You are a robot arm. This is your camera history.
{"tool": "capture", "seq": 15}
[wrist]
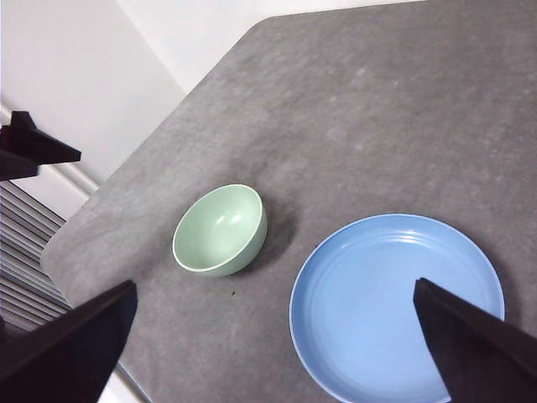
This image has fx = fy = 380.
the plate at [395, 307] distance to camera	37.6 centimeters
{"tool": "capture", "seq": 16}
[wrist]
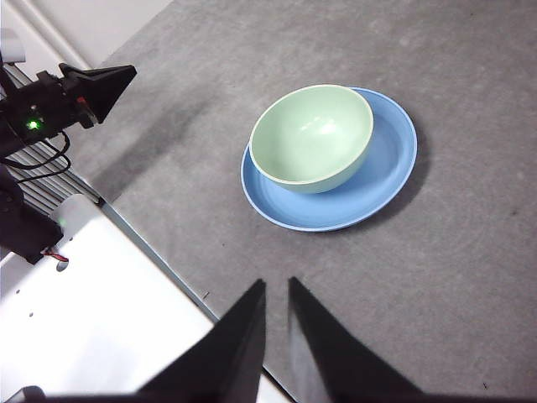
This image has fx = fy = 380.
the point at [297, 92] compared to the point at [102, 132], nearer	the point at [297, 92]
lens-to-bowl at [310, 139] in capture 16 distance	45.7 centimeters
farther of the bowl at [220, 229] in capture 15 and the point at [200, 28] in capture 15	the point at [200, 28] in capture 15
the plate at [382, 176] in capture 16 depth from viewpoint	40.3 centimeters
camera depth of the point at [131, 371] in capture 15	47.3 centimeters
